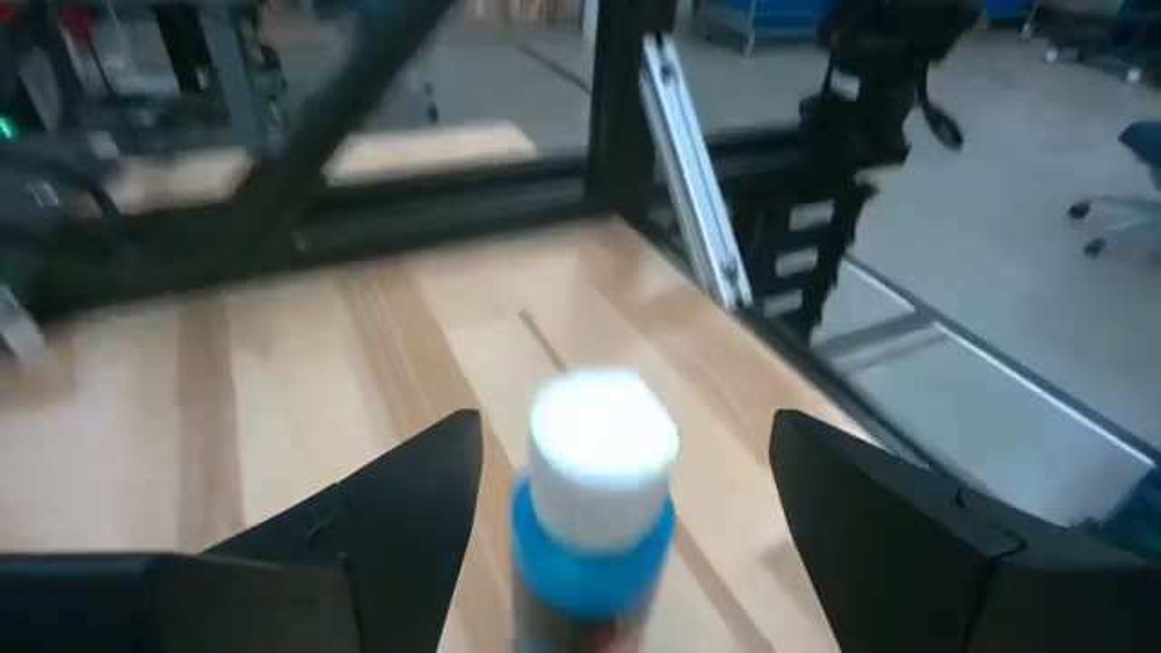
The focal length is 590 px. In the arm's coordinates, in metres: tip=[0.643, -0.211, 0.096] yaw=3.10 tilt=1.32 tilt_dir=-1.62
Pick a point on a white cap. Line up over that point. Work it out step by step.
White cap: at (603, 436)
Going straight down, the gripper lands at: (638, 434)
Gap right in the picture ≈ -0.007 m
Gap up in the picture ≈ -0.006 m
Picture right, in the arm's axes = (cos(yaw), sin(yaw)) = (cos(3.10), sin(3.10)) = (-0.999, 0.042)
Picture up, in the arm's axes = (-sin(yaw), cos(yaw)) = (-0.042, -0.999)
Move = gap right × picture right + gap up × picture up = -0.007 × (-0.999, 0.042) + (-0.006) × (-0.042, -0.999) = (0.007, 0.006) m
Target = tip + move = (0.643, -0.211) + (0.007, 0.006) = (0.650, -0.205) m
Distance to move = √(0.007² + 0.006²) = 0.009 m
Lined up already (within 0.02 m)? 0.009 < 0.02, so yes
